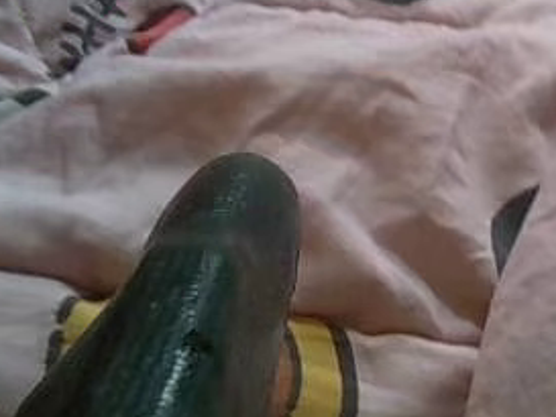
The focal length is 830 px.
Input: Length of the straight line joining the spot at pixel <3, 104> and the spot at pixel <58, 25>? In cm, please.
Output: Close to 4.7 centimetres.
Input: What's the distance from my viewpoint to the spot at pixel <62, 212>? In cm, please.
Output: 23.1 centimetres or so.
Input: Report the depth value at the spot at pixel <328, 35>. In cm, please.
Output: Looks like 26.3 centimetres.
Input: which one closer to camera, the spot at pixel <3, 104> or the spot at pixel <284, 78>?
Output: The spot at pixel <284, 78>, I think.
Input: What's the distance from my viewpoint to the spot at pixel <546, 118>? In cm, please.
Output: 22.9 centimetres from the camera.
